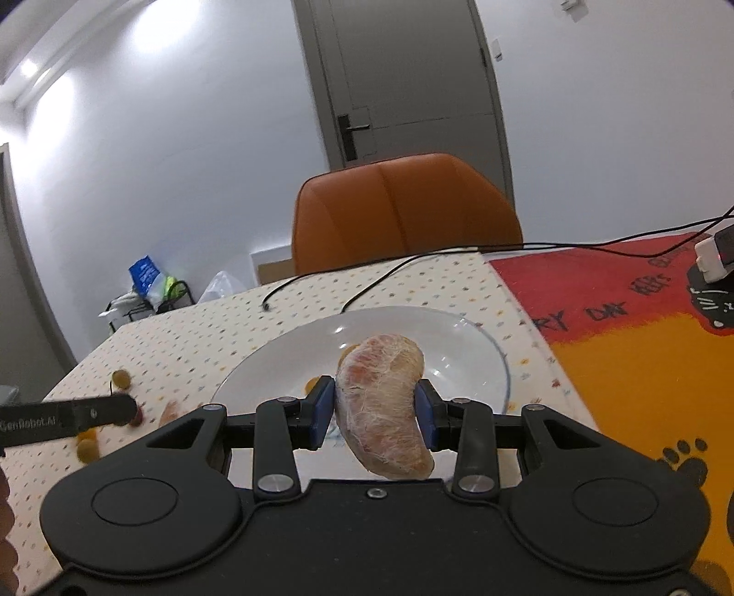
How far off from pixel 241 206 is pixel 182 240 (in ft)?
1.449

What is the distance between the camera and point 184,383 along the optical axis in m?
0.325

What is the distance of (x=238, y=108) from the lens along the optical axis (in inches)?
57.15

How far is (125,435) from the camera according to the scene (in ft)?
0.839

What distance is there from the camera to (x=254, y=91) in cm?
141.8

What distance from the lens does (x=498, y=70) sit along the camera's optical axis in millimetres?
1290

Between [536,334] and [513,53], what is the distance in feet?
4.658

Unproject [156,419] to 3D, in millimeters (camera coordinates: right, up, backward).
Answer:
(-220, -116, -275)

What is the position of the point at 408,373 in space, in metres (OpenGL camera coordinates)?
(0.012, -0.027, -0.130)

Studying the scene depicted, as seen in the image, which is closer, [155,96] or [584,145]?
[584,145]

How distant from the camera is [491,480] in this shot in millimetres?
57

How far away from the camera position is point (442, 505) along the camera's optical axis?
51 millimetres

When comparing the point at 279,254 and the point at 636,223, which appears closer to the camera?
the point at 636,223

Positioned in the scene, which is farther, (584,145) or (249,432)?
(584,145)

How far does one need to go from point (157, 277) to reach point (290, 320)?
177.0 cm

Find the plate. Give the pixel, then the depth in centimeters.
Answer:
(477,334), 24.2 centimeters

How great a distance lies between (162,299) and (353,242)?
1577 mm

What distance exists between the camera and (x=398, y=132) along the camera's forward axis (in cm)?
150.9
